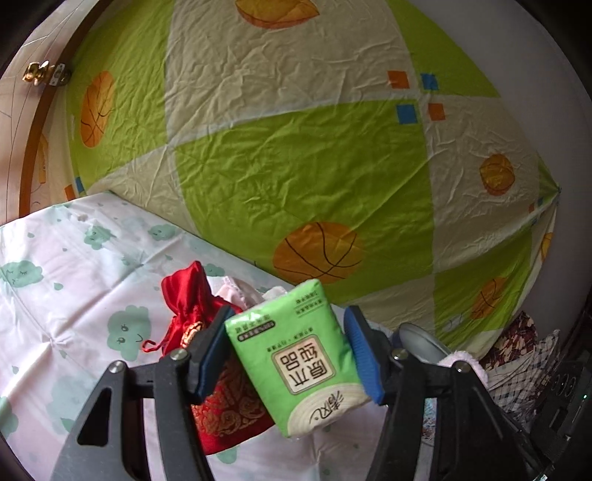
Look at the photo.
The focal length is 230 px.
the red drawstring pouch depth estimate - 9 centimetres
